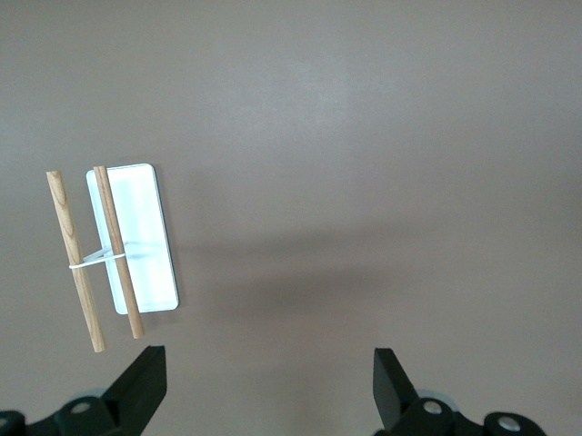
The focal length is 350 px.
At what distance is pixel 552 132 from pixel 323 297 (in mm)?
428

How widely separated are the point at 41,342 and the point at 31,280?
114 millimetres

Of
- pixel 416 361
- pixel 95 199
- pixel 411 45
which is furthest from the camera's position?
pixel 416 361

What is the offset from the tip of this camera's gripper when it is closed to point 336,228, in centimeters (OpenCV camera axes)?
(7.8, -5.2, 39.1)

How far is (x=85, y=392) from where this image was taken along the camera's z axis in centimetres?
62.0

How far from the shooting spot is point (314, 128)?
0.530 metres

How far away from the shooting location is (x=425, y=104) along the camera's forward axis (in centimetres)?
51.9

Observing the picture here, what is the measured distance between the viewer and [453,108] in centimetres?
51.8

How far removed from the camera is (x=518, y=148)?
1.724 ft

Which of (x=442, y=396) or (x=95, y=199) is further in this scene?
(x=442, y=396)

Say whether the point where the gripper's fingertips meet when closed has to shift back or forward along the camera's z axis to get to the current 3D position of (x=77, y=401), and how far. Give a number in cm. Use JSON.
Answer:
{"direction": "back", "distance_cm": 5.8}

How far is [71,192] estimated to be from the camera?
55.8 cm

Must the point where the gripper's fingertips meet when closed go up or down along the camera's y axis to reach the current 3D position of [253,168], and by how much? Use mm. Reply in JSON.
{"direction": "up", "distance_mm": 144}

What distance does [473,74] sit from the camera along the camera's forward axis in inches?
20.05

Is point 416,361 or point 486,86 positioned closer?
point 486,86

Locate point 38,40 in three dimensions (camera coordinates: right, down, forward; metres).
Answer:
(-0.379, -0.270, 0.519)

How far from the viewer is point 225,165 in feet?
1.782

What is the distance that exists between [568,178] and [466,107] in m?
0.192

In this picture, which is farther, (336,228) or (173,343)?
(173,343)

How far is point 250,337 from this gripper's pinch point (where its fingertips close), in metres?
0.453

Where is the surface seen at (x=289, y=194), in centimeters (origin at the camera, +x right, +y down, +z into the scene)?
(-0.6, -4.2, 54.8)

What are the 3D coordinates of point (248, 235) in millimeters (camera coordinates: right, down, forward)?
(-72, 22, 562)

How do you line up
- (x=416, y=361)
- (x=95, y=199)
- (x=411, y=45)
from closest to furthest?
(x=411, y=45)
(x=95, y=199)
(x=416, y=361)

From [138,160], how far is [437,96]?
46.3cm

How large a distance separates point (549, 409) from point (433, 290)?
30.0 centimetres

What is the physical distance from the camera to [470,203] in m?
0.542

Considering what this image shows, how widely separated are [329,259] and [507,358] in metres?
0.346
